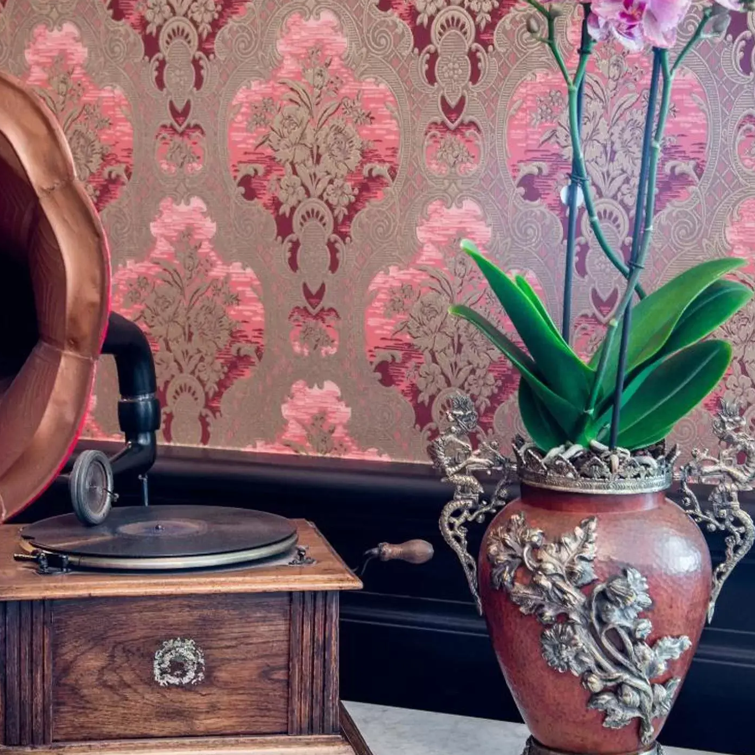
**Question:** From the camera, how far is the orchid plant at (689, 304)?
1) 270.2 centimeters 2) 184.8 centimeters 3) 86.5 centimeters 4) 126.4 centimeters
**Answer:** 2

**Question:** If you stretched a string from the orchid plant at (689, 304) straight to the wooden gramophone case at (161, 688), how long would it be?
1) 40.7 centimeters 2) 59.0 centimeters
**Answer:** 2

